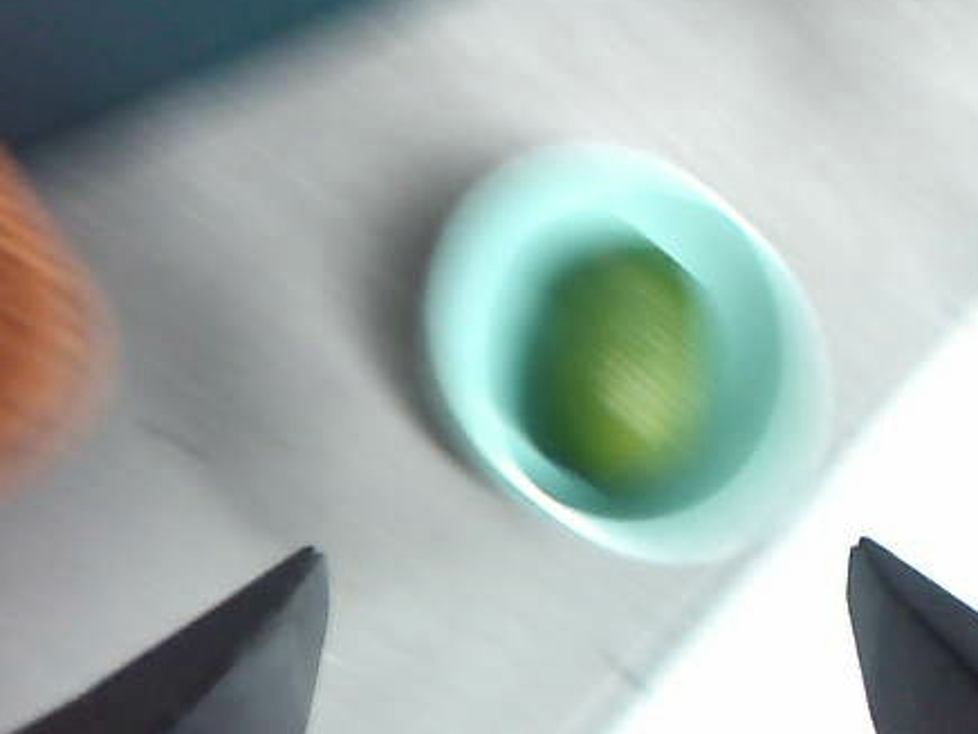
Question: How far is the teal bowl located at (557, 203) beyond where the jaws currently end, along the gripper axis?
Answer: 25.0 centimeters

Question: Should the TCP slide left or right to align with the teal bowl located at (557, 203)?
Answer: left

